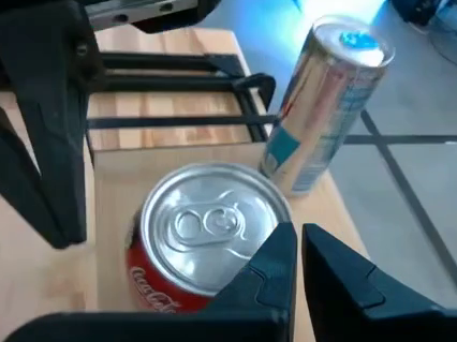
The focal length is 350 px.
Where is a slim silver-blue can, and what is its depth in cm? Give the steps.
Location: (323, 103)
Edges: (288, 86), (352, 125)
Size in the image = sqrt((352 - 288)^2 + (125 - 86)^2) = 75 px
True size ≈ 5.0 cm
Distance = focal length * true size / size in the image = 350 * 5.0 / 75 = 23.3 cm
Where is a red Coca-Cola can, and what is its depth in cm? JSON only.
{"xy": [205, 249], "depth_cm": 11.8}
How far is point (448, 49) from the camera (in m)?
2.912
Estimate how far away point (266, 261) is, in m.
0.078
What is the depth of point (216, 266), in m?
0.117
